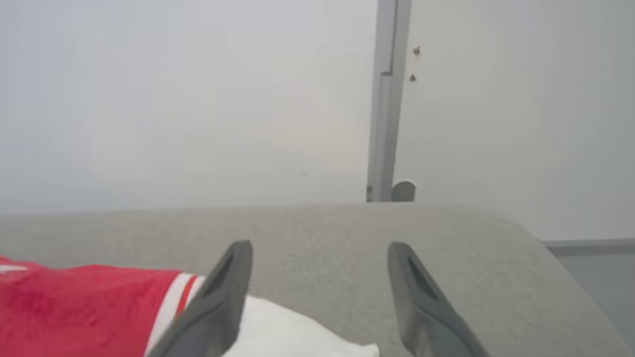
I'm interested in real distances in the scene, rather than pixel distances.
- Report the point-to-point distance between the spot at pixel (389, 132) and the spot at pixel (526, 63).
- 22.0cm
- Which one is closer up, the spot at pixel (617, 79) or the spot at pixel (178, 64)?
- the spot at pixel (178, 64)
- I need the actual distance from the spot at pixel (215, 158) to the spot at pixel (259, 180), not the on-screen one.
- 7.0cm
- In terms of distance to the camera, which is greater: the spot at pixel (306, 314) or the spot at pixel (389, 132)?
- the spot at pixel (389, 132)
- Where along the depth axis is the spot at pixel (215, 158), counting from the camera?
- 49.4cm
- If I'm looking through this camera, how far away is the spot at pixel (526, 63)?
- 51.1cm
